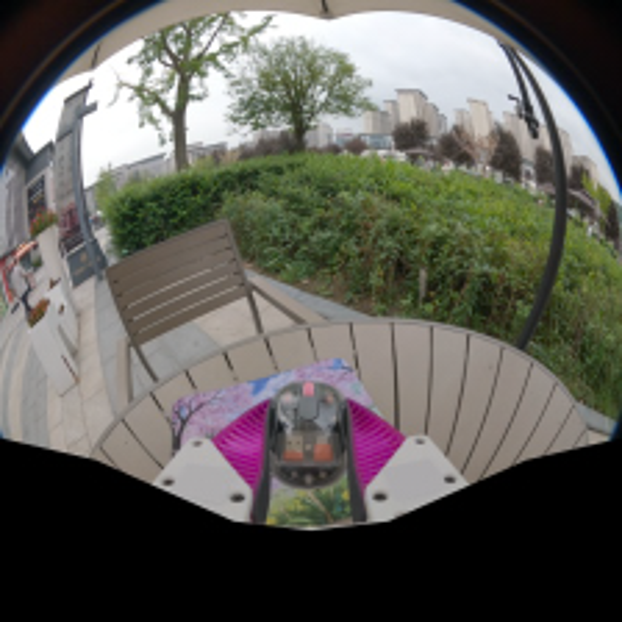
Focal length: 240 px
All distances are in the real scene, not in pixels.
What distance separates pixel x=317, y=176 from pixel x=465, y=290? Around 1.98 m, point to point.
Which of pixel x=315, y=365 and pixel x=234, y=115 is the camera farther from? Pixel x=234, y=115 is further away.
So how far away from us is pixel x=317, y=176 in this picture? Around 2.41 m.
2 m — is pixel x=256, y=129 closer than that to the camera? no
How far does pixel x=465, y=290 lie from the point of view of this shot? About 1.25 m.
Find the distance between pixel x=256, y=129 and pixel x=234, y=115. Straight line: 0.72 m.
